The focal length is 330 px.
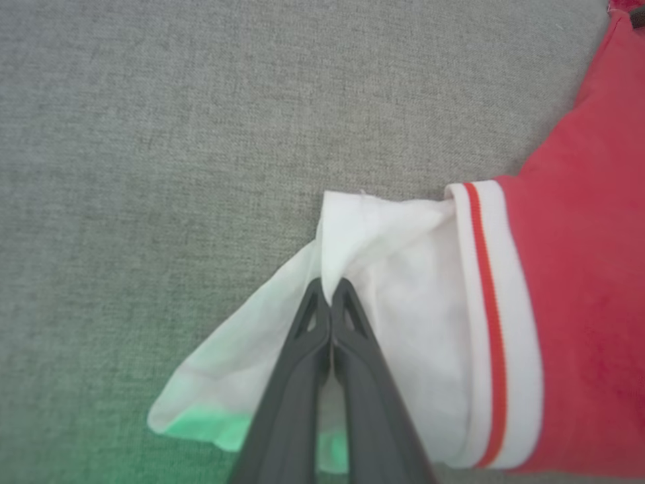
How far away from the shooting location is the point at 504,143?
0.409 ft

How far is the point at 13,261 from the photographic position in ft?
0.29

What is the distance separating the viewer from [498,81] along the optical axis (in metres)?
0.13

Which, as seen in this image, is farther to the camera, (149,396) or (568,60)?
(568,60)

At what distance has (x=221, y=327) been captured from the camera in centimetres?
9.3

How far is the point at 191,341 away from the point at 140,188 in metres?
0.05

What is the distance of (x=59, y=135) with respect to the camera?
101mm

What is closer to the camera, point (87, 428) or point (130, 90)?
point (87, 428)

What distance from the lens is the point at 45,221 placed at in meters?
0.09

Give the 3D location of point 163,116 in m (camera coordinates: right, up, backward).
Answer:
(-0.052, 0.042, -0.108)

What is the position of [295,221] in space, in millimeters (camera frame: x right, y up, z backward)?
(-9, 7, -106)

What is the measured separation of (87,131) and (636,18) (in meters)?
0.28

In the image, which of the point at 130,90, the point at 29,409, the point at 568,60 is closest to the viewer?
the point at 29,409

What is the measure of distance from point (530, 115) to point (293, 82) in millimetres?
99

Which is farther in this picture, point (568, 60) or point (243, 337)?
point (568, 60)

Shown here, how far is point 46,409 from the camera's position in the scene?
8.4cm

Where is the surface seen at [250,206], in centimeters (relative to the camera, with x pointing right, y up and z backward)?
(-2.3, 1.2, -10.5)

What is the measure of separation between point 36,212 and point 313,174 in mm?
82

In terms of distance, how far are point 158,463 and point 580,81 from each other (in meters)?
0.22

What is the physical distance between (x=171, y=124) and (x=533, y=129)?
0.457 ft

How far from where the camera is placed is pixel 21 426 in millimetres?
82

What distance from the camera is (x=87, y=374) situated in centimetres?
8.7

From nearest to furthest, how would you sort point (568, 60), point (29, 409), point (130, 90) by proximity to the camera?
1. point (29, 409)
2. point (130, 90)
3. point (568, 60)
